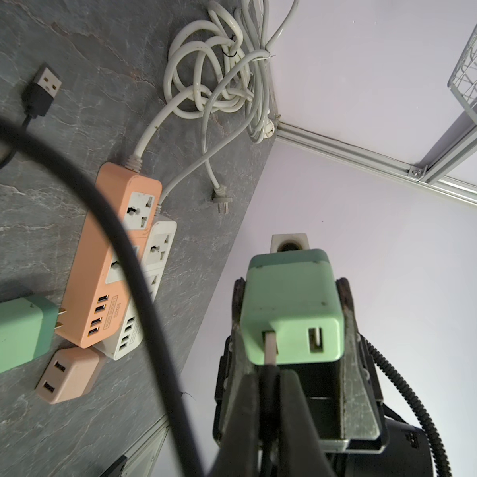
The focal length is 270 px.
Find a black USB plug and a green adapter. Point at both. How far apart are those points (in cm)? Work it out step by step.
Black USB plug: pixel (43, 86), depth ≈ 16.7 cm
Green adapter: pixel (6, 332), depth ≈ 17.9 cm
Difference across the image ≈ 15.2 cm
Depth difference = 17.9 − 16.7 = 1.2 cm
Straight-line distance = √(difference across the image² + depth difference²) = √(15.2² + 1.2²) = 15.2 cm
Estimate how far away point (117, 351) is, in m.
0.300
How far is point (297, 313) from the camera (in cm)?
8.9
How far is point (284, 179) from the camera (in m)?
0.734
